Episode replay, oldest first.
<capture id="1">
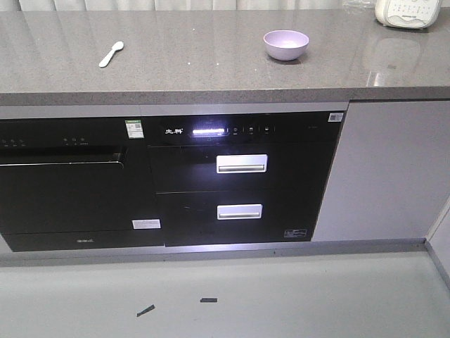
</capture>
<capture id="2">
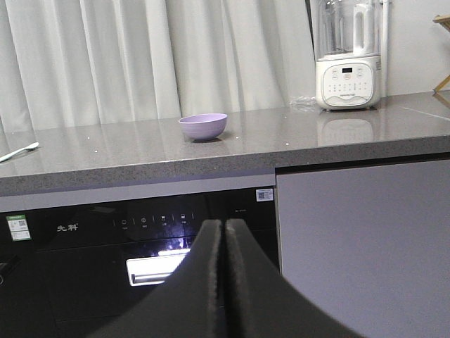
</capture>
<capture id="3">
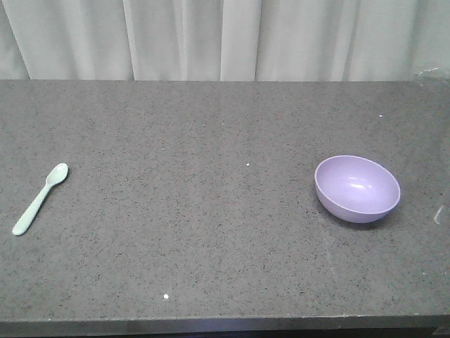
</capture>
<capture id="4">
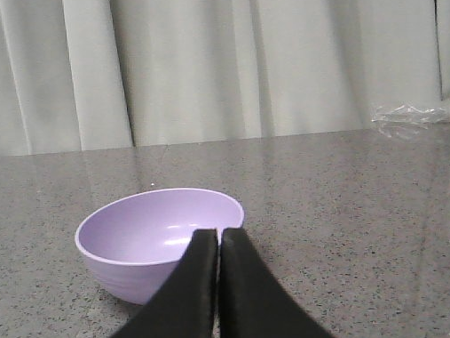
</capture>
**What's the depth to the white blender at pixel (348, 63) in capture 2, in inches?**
Its depth is about 43.7 inches.

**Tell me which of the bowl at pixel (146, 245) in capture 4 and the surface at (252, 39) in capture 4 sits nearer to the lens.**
That would be the bowl at pixel (146, 245) in capture 4.

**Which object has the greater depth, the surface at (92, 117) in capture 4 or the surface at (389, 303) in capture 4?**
My answer is the surface at (92, 117) in capture 4.

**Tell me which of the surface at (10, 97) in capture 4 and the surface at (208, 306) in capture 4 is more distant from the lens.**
The surface at (10, 97) in capture 4 is the farther one.

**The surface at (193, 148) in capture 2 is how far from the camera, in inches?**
Approximately 34.4 inches.

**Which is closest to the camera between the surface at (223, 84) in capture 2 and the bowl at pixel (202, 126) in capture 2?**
Should be the bowl at pixel (202, 126) in capture 2.

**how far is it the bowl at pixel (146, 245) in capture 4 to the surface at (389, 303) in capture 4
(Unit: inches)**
approx 8.0 inches

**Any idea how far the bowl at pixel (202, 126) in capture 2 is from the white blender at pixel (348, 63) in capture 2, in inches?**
I'd say 20.9 inches.

